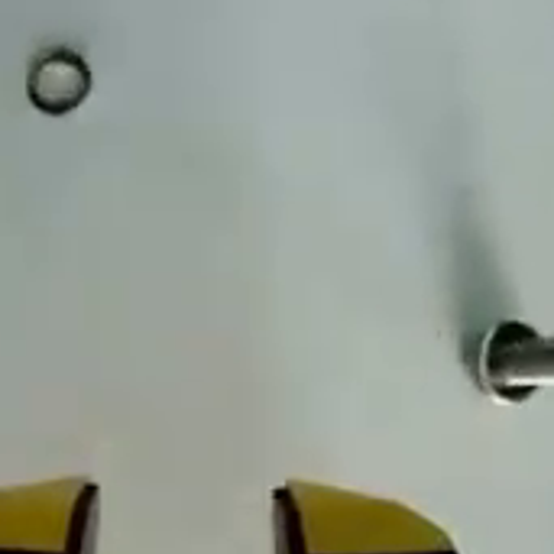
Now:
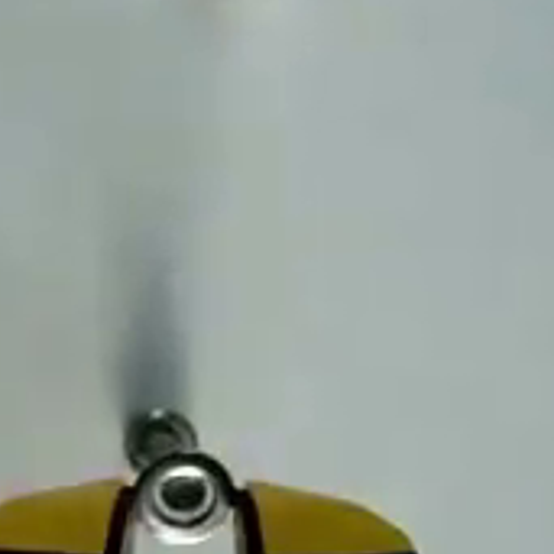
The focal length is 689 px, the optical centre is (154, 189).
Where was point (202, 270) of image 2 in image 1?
[501, 174]
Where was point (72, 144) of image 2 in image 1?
[344, 64]
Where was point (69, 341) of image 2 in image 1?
[389, 272]
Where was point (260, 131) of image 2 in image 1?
[514, 31]
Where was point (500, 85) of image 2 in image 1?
out of view
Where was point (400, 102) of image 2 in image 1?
out of view
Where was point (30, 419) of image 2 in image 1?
[362, 368]
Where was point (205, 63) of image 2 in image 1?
out of view
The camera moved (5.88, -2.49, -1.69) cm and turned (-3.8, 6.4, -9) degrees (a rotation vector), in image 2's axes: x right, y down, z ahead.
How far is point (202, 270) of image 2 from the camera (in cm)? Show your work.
Match in image 1: (501, 174)
Lens distortion: too large to triangulate
Estimated depth: about 18.9 cm
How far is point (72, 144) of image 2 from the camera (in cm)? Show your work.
Match in image 1: (344, 64)
Lens distortion: too large to triangulate
Estimated depth: about 19.3 cm
